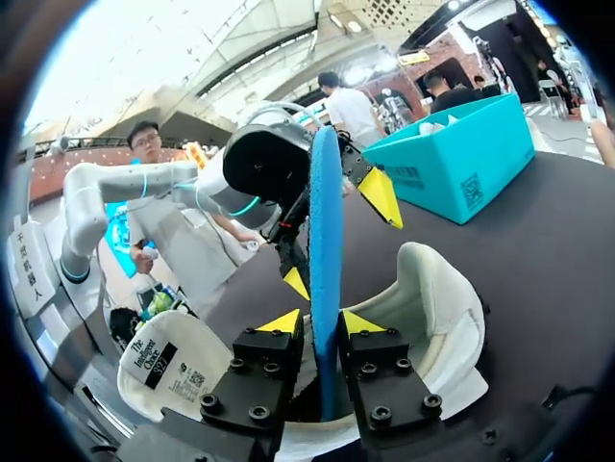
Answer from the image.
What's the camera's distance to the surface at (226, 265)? 884 mm
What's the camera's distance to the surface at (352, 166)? 149 mm
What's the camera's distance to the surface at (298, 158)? 188 mm
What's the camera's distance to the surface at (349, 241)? 444 mm
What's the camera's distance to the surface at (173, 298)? 1583 mm
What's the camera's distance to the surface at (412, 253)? 103 mm
